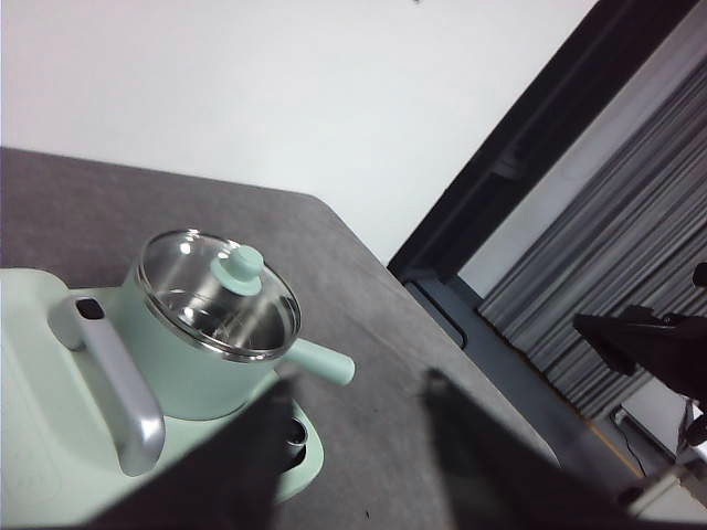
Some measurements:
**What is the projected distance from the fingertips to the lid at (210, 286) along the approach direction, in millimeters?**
about 298 mm

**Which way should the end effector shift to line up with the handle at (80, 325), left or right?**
left

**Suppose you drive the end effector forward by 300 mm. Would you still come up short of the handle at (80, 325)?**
nope

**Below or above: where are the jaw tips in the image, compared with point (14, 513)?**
above

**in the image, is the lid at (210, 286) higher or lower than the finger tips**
higher

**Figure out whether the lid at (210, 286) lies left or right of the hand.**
left

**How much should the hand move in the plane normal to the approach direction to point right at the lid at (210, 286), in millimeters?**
left 133 mm / down 99 mm

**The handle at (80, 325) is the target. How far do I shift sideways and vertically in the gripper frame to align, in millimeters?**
left 202 mm / down 95 mm

